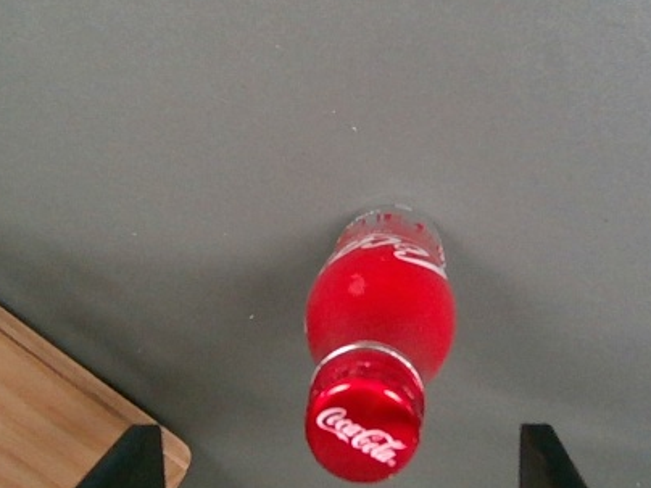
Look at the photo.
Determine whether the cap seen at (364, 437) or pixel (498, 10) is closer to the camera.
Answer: the cap seen at (364, 437)
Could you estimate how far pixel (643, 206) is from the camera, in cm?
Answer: ~29.9 cm
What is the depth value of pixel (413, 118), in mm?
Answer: ~303 mm
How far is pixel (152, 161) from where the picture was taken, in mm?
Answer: ~323 mm
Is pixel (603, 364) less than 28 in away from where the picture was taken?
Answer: yes
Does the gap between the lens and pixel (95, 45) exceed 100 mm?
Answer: yes
